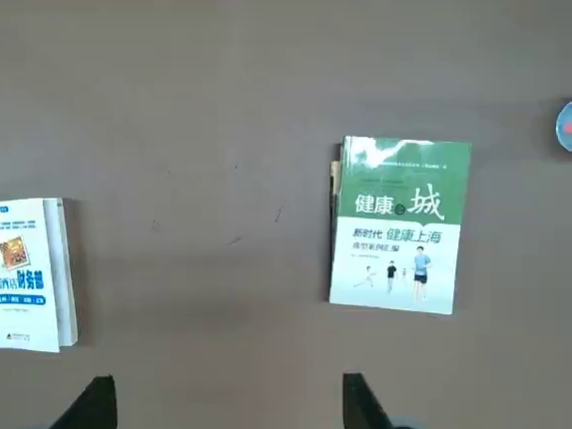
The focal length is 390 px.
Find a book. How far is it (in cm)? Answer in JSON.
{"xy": [399, 194], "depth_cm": 53.7}
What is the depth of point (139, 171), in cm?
60.3
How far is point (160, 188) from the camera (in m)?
0.603
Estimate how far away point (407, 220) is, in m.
0.540
